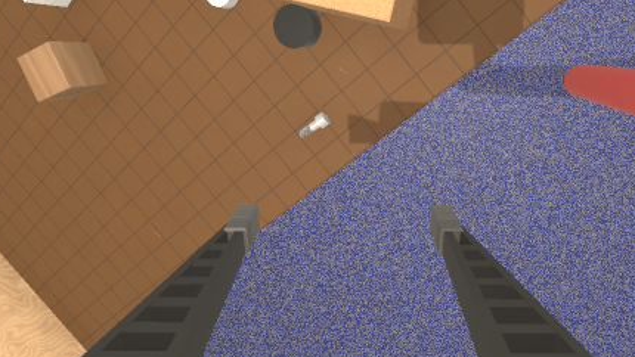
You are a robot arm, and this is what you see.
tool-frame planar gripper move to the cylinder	left by 4.1 cm, then up by 6.7 cm
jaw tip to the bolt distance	18.7 cm
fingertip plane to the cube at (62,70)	21.1 cm
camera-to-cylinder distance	30.3 cm
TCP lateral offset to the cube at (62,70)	left by 26.0 cm
